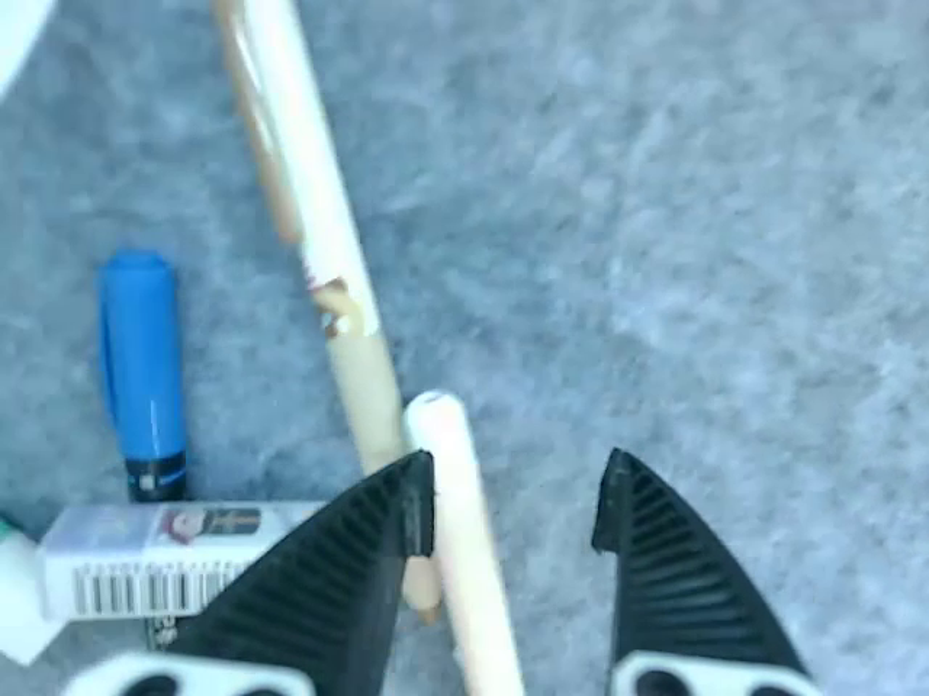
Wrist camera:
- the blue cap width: 0.6 in
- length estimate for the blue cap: 1.6 in
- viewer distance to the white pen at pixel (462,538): 5.1 in
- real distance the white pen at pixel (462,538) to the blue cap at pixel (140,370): 2.7 in
